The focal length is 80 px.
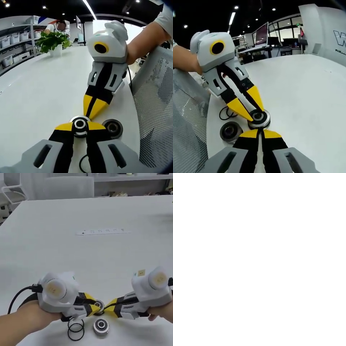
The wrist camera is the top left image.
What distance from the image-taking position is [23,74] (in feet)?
1.32

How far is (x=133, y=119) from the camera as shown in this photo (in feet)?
0.46

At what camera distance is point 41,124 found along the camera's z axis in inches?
5.30

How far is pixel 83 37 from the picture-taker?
178.8cm

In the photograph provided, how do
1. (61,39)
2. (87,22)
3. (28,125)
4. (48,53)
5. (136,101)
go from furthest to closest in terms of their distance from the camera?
(87,22), (48,53), (61,39), (136,101), (28,125)

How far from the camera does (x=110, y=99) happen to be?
0.440ft

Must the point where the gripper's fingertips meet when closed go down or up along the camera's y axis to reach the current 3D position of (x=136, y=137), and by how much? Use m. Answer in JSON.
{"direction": "down", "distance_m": 0.042}

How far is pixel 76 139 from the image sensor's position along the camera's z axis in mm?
115

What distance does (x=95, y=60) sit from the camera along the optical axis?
0.17 metres

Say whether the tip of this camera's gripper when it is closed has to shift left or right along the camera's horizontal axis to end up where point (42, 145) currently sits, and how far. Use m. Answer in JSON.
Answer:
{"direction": "left", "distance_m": 0.038}

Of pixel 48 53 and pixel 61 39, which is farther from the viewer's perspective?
pixel 48 53

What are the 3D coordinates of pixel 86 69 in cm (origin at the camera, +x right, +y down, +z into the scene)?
(0.1, -7.9, 36.5)

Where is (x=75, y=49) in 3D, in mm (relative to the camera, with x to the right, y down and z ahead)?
(-154, -549, 1035)

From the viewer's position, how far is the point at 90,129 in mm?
87

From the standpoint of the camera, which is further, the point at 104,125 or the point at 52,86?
the point at 52,86

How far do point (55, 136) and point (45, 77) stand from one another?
316 mm

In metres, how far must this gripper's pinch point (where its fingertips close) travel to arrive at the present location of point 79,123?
0.02

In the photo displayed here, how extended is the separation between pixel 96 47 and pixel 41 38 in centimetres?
75.0

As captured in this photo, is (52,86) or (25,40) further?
(25,40)

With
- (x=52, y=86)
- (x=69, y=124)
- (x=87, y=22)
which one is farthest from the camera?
(x=87, y=22)

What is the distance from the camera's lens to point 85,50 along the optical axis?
3.045ft

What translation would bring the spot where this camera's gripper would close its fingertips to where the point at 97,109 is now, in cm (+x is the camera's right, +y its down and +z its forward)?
(2.1, -1.9, 1.9)

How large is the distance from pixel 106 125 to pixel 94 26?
18.622ft

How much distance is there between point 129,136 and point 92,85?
13.5cm

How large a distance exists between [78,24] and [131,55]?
6.740ft

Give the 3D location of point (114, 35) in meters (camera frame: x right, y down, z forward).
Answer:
(0.048, -0.086, 0.103)

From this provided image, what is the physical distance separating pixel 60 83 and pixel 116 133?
0.24 meters
